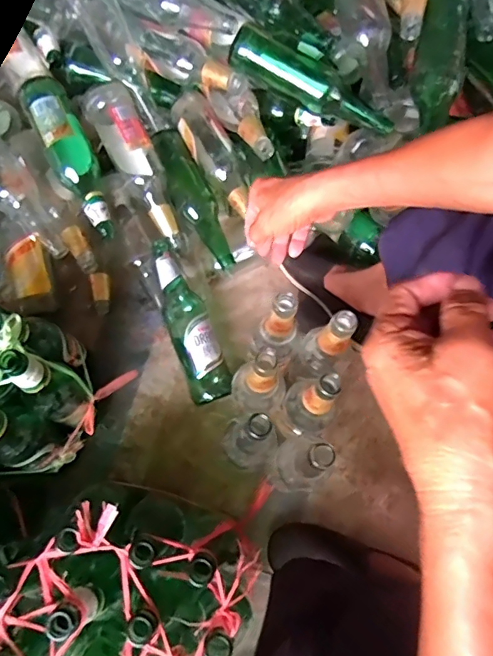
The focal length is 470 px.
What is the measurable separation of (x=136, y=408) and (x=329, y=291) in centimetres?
35.5

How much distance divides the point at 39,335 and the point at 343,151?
21.17 inches

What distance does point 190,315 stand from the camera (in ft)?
2.460

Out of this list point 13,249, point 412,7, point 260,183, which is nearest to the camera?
point 260,183

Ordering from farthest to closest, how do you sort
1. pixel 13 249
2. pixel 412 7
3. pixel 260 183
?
pixel 13 249 > pixel 412 7 > pixel 260 183

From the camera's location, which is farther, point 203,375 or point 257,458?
point 203,375

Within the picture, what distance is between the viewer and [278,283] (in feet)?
2.658

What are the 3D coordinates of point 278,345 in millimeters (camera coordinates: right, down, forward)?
(42, 23, 607)

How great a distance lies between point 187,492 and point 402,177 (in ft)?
1.752

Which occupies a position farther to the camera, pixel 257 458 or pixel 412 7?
pixel 412 7

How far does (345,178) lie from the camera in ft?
1.379

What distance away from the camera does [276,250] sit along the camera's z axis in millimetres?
580

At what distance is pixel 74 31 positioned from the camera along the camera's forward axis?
769 mm

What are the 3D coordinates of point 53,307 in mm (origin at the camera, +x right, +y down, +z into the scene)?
(-301, -32, 734)

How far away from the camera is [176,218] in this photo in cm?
74.9

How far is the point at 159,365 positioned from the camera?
2.448 ft

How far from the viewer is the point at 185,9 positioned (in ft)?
2.451

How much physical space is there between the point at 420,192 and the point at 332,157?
427 mm

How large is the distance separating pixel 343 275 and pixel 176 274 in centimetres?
25.7

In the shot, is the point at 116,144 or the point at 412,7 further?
the point at 116,144

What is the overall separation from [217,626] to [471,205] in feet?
1.379

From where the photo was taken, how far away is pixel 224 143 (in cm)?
78.3

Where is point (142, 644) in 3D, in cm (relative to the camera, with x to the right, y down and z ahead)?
(-9.1, 27.7, 41.1)
